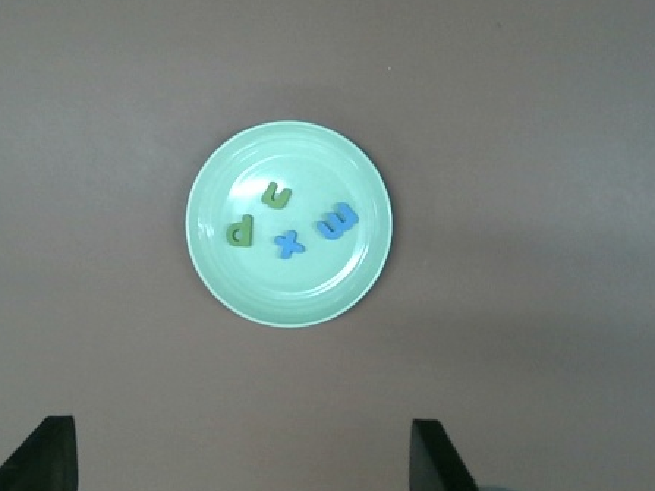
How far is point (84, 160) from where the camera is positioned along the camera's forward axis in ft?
1.864

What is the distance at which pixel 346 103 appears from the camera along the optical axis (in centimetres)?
56.3

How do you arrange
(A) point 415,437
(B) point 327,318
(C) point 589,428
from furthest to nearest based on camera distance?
(C) point 589,428, (B) point 327,318, (A) point 415,437

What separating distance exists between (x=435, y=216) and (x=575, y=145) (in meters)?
0.148

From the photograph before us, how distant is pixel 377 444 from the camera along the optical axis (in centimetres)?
59.3

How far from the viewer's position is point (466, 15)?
0.555 m

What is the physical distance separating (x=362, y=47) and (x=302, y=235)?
0.635 feet

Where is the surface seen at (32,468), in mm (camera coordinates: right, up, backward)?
(-65, -49, -120)

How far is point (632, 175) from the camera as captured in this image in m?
0.568

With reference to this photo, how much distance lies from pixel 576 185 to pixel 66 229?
51.5 cm

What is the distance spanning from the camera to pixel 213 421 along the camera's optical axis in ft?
1.942

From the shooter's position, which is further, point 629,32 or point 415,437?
point 629,32

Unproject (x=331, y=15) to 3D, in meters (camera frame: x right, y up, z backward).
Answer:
(0.004, 0.226, -0.555)

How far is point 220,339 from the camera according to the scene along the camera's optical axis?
584mm

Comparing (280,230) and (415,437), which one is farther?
(280,230)

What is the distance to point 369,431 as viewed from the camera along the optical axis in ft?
1.942

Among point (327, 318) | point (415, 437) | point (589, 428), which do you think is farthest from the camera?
point (589, 428)

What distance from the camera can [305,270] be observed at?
0.574m

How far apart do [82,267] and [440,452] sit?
528mm

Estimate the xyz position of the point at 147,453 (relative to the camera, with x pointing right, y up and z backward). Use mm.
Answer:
(-193, -223, -595)

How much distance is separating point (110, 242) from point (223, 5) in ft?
0.878

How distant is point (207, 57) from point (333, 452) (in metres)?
0.423

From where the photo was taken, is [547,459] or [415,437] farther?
[547,459]
